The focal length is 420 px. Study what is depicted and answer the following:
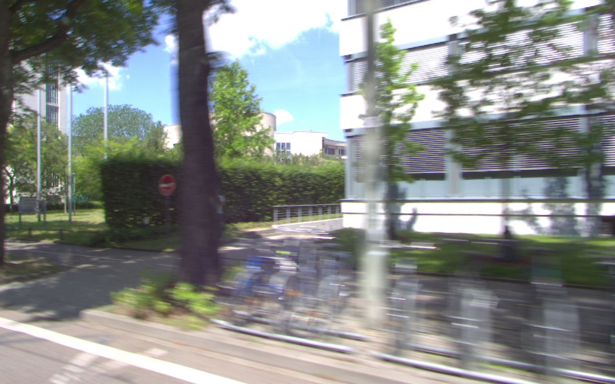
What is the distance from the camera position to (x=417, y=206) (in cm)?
1645

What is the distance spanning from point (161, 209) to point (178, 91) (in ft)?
34.9

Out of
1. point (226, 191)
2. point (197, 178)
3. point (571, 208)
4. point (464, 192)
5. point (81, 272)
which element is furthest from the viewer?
point (226, 191)

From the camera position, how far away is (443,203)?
52.5 feet

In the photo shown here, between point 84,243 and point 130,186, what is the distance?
233cm

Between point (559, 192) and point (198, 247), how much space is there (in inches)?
519

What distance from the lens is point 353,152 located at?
58.3ft

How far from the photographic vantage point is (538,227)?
577 inches

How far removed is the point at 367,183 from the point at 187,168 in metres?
2.49

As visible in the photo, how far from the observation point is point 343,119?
17.9 metres

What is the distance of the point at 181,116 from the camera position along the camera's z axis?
5.67 meters

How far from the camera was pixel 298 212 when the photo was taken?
2461 cm

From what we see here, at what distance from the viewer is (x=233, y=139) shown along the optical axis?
104 feet

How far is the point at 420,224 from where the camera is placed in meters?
16.5

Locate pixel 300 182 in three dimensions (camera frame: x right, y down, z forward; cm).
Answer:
(-43, -52, 2457)

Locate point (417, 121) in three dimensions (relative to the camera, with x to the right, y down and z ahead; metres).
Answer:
(4.16, -2.59, 16.45)

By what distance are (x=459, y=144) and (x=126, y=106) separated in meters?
58.1

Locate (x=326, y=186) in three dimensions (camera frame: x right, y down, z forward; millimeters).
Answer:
(1229, -385, 27712)

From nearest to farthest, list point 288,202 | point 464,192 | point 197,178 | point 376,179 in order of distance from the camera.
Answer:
point 376,179, point 197,178, point 464,192, point 288,202

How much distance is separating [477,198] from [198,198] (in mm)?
12500

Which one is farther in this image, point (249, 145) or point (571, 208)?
point (249, 145)

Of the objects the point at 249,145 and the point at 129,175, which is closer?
the point at 129,175

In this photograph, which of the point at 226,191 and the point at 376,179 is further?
the point at 226,191
